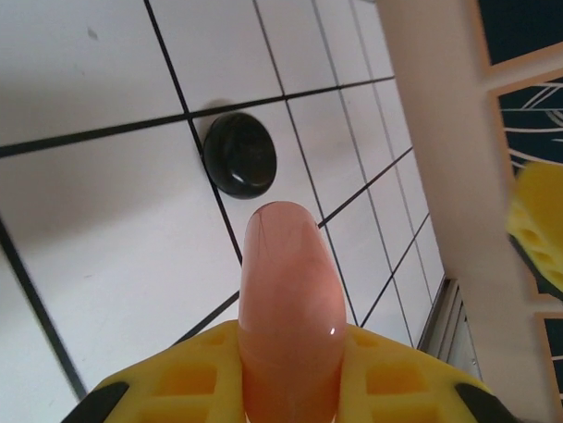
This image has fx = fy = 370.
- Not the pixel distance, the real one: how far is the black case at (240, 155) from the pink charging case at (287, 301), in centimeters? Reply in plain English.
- 13.7 cm or so.
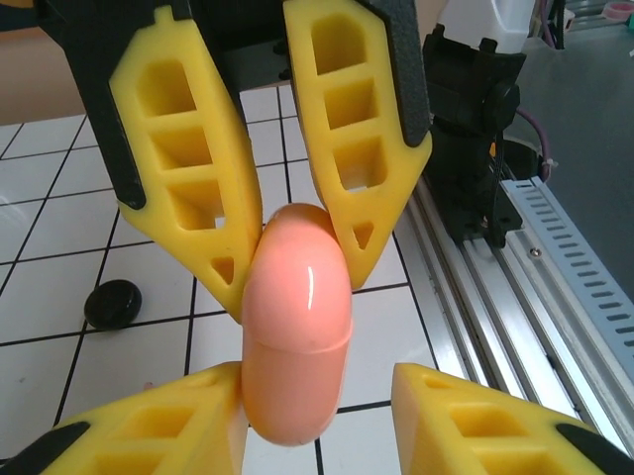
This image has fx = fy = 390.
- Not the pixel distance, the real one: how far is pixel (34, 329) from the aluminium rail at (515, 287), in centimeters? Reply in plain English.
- 44.0 cm or so.
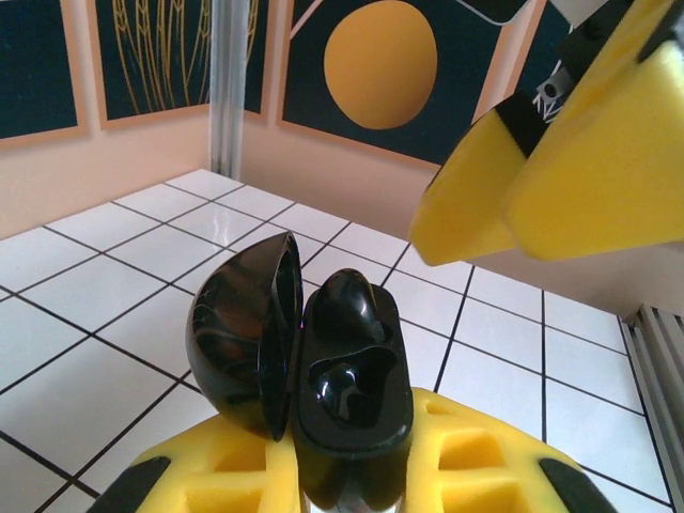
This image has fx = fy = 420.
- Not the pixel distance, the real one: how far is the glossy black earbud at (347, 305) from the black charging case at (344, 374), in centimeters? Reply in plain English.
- 1.4 cm or so.
